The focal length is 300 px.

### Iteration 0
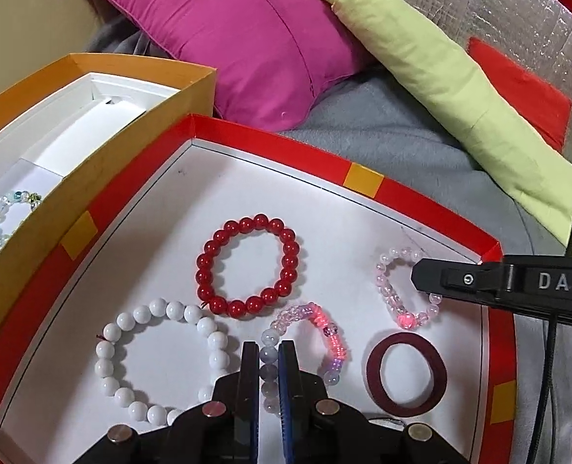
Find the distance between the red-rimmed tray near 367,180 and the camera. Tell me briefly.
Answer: 209 millimetres, roughly.

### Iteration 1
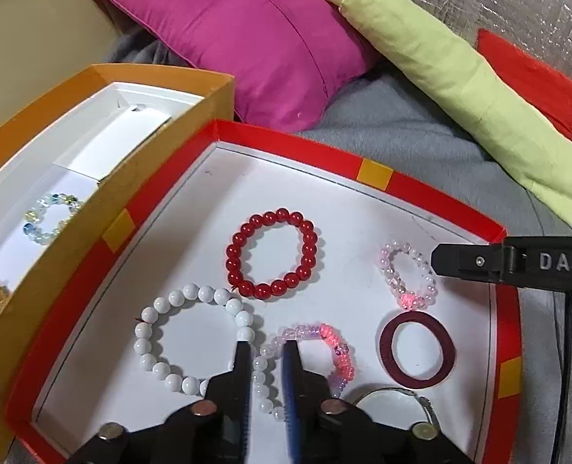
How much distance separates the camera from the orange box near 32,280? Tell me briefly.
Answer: 107 millimetres.
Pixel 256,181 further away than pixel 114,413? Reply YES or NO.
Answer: YES.
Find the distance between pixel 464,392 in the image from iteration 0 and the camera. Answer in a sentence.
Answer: It's 140 millimetres away.
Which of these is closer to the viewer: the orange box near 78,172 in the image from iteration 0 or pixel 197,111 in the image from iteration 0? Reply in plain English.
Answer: The orange box near 78,172 in the image from iteration 0, I think.

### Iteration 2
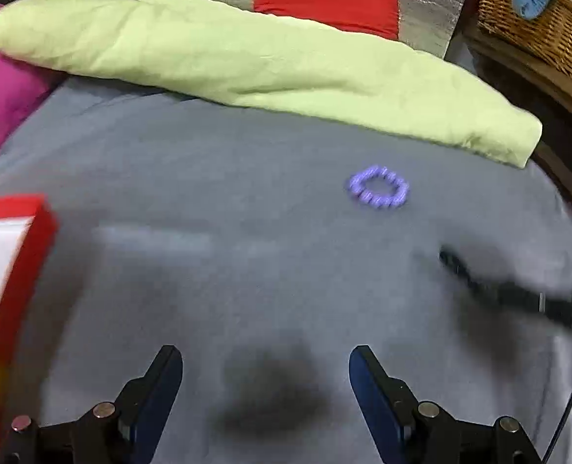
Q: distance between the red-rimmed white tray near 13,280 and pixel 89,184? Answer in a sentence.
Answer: I'd say 117 millimetres.
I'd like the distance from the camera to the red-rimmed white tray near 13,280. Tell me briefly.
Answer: 117 millimetres from the camera.
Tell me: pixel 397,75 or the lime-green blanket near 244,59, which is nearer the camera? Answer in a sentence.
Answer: It looks like the lime-green blanket near 244,59 is nearer.
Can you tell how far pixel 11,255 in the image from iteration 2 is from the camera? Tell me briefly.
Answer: Approximately 147 millimetres.
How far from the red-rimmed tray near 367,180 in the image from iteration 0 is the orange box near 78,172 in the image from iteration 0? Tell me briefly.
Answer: About 182 millimetres, straight-line.
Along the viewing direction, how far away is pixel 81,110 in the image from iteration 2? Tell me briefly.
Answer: Roughly 298 millimetres.
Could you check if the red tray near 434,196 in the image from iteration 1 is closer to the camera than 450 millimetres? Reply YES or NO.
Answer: YES.
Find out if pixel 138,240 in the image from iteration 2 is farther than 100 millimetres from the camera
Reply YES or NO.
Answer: YES.
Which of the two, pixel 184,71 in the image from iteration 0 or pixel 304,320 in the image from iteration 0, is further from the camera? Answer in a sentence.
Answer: Pixel 184,71 in the image from iteration 0 is the more distant one.
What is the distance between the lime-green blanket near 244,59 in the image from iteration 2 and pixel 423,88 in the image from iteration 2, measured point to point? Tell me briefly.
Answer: Estimated: 260 millimetres.
